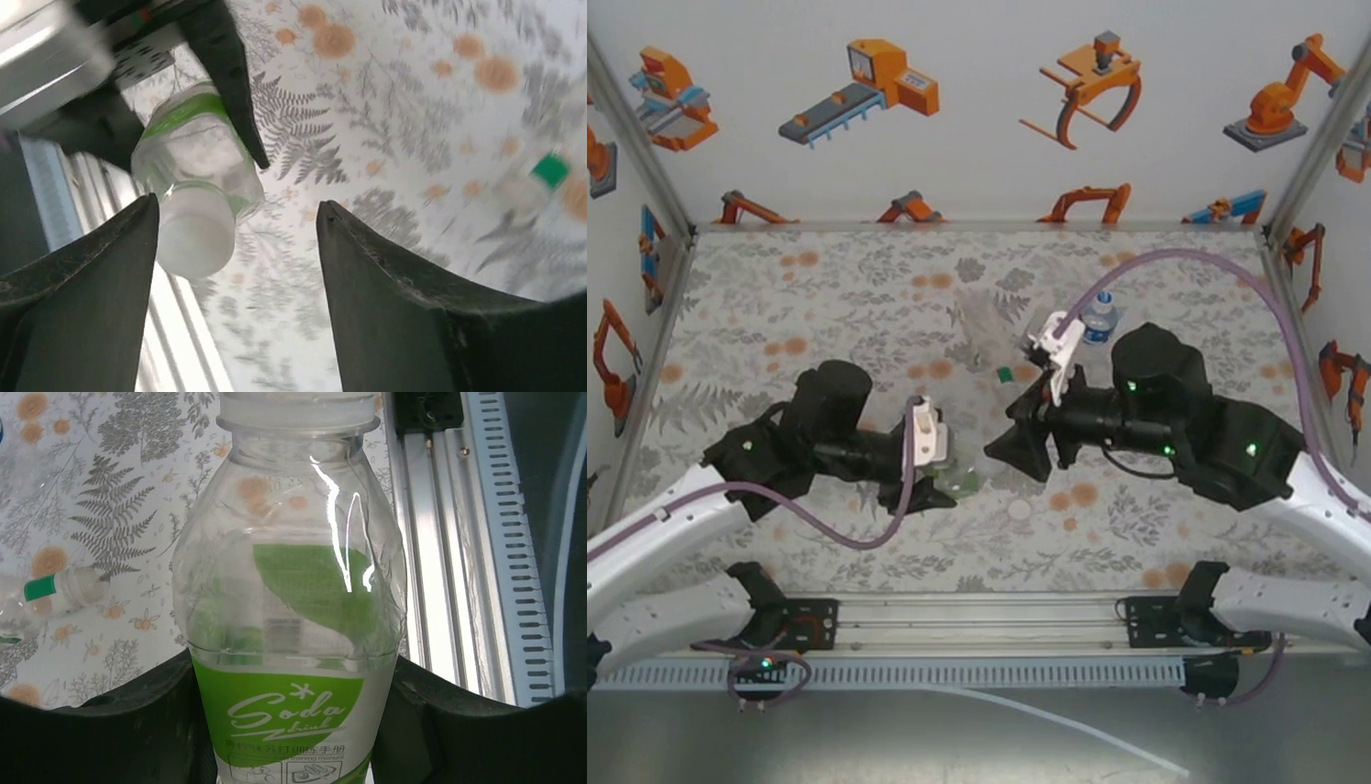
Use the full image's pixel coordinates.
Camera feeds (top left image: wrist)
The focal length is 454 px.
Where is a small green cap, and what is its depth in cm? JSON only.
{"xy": [551, 171], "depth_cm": 39.0}
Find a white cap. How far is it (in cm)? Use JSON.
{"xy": [197, 230], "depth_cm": 16.8}
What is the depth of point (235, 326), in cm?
43.6
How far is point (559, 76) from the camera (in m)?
0.46
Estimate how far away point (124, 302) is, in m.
0.11
